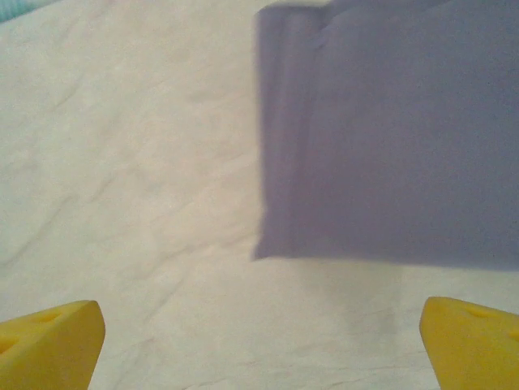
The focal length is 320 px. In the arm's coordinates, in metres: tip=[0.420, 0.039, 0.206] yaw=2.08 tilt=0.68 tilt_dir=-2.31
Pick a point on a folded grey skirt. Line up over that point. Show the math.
Folded grey skirt: at (389, 138)
Where the gripper would land: (315, 275)
Offset right in the picture ≈ 0.057 m
Offset up in the picture ≈ 0.090 m
Picture right, in the arm's axes = (cos(yaw), sin(yaw)) = (cos(2.08), sin(2.08)) = (-0.487, 0.873)
Picture up, in the arm's axes = (-sin(yaw), cos(yaw)) = (-0.873, -0.487)
Move = offset right × picture right + offset up × picture up = 0.057 × (-0.487, 0.873) + 0.090 × (-0.873, -0.487) = (-0.106, 0.006) m
Target = tip + move = (0.420, 0.039) + (-0.106, 0.006) = (0.314, 0.045) m
Distance to move = √((-0.106)² + 0.006²) = 0.106 m
Lined up already (within 0.02 m)? 0.106 ≥ 0.02, so no
